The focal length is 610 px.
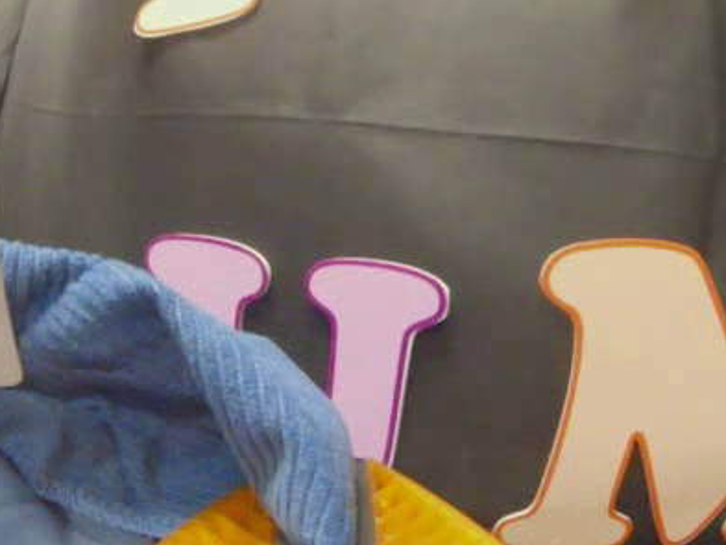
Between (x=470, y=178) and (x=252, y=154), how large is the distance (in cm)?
20.8

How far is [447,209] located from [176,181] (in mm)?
274

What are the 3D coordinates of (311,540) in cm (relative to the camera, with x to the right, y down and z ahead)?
(-0.9, 6.0, 10.5)

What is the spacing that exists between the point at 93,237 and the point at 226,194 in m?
0.18

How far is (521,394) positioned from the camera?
0.44 metres

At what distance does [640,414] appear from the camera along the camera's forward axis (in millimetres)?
408

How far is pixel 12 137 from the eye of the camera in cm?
65.9

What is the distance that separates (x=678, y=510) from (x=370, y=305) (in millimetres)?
334

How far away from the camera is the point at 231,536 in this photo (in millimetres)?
109

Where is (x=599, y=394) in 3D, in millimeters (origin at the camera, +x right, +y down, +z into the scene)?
(181, 108, 418)

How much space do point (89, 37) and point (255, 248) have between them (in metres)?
0.42

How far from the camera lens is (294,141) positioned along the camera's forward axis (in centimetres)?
52.5

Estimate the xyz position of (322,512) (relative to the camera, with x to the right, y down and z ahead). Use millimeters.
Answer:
(-7, 55, 110)

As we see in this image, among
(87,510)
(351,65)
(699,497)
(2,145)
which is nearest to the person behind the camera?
(87,510)

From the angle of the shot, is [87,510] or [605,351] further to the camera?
[605,351]

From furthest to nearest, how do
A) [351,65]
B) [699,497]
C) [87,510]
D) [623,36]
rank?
[351,65], [623,36], [699,497], [87,510]

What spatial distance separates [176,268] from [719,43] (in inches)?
22.01

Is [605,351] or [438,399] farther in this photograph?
[438,399]

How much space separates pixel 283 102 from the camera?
0.53 m

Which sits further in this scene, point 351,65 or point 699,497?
point 351,65

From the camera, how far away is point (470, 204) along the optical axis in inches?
18.46

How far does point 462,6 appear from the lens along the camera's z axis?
0.49 m

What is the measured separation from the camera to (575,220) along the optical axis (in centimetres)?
44.1
